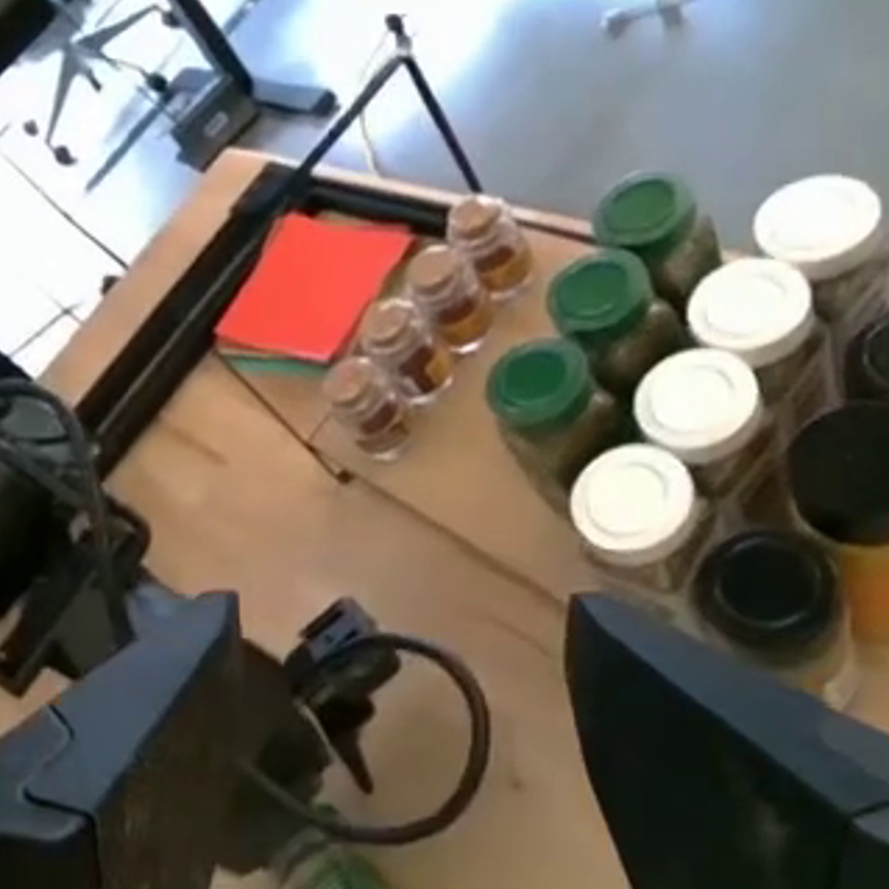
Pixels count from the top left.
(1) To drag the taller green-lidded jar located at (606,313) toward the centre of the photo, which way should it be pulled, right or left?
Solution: left
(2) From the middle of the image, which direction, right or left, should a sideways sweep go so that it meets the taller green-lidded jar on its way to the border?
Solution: right
